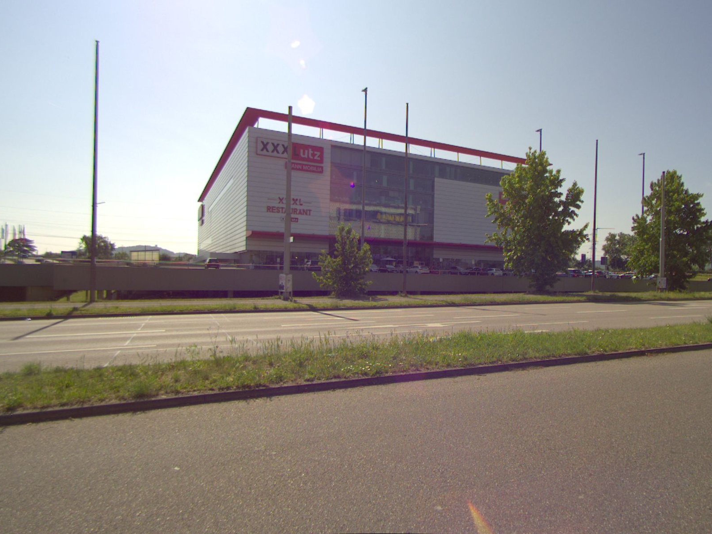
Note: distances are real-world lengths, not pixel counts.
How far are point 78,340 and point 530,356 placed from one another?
29.7 ft

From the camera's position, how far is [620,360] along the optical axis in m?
6.61

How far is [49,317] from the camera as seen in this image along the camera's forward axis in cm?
1538

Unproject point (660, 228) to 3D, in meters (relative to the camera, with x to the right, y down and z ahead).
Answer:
(25.36, -3.05, 34.88)

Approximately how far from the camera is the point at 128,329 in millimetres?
11540

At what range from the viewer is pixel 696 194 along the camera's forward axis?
120 feet

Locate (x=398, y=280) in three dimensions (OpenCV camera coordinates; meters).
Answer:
(3.16, 0.97, 32.51)

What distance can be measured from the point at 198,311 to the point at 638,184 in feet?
153

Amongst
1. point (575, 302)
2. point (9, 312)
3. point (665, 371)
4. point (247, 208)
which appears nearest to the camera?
point (665, 371)

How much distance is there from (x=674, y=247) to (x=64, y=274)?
4512 centimetres

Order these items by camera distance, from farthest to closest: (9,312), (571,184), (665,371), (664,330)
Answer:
(571,184) → (9,312) → (664,330) → (665,371)

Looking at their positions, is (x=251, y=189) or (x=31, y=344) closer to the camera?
(x=31, y=344)

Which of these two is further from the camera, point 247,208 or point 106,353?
point 247,208

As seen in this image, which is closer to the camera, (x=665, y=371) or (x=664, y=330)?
(x=665, y=371)

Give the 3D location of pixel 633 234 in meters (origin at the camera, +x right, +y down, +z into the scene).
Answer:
(24.73, -2.79, 37.35)

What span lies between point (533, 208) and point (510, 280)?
8812 millimetres

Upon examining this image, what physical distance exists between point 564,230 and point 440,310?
16.1 m

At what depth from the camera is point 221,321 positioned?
547 inches

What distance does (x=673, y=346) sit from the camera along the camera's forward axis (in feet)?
24.7

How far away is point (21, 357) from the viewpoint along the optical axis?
7.65 m

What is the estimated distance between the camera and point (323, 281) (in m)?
26.2

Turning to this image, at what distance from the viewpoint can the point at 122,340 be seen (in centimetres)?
982

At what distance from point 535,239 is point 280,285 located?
19722mm
